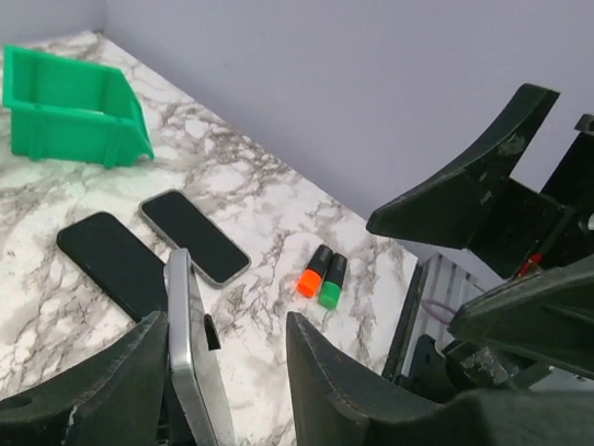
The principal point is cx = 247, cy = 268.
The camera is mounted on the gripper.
Operator: where's the phone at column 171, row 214 relative to the fingertips? xyz in mm, axes x forward, y left, z up
Robot: 404, 90, 88
